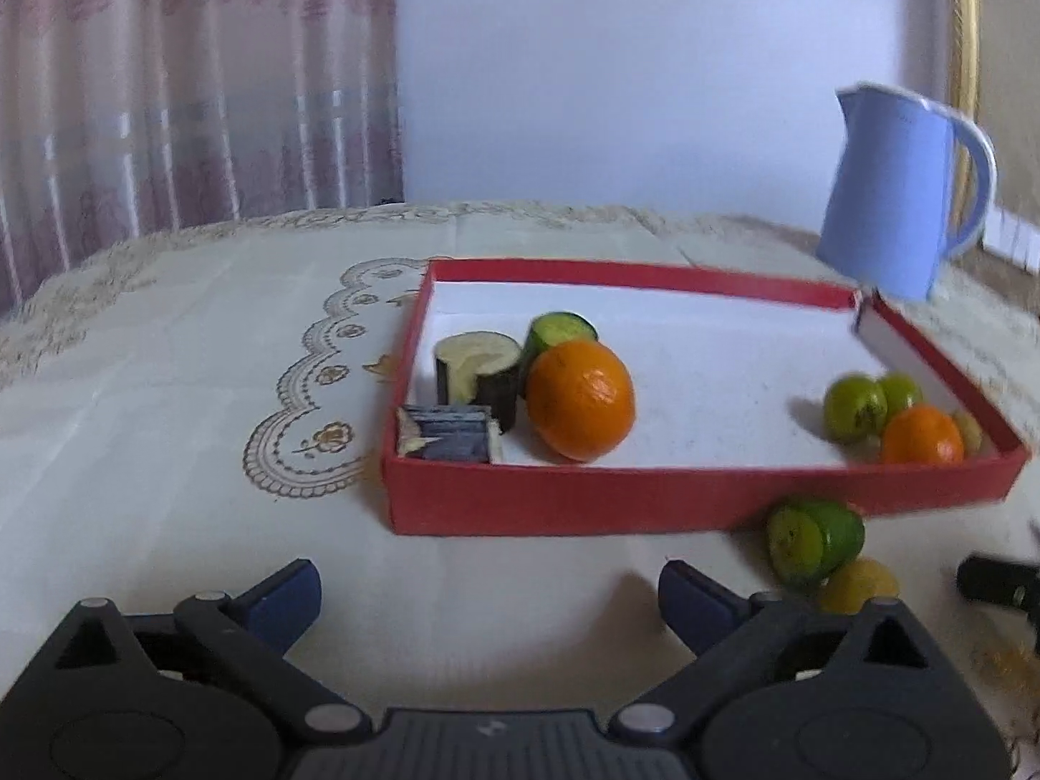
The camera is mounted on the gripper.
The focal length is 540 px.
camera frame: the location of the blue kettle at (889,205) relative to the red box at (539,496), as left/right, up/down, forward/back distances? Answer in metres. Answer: Right by 0.401 m, then up by 0.259 m, then forward by 0.240 m.
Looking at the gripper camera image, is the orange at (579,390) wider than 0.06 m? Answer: No.
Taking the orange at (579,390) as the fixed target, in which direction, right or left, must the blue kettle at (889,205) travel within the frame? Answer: Left.
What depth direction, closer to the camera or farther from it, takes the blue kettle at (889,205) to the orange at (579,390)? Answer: Closer.
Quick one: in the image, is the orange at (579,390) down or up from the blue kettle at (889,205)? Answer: Down.
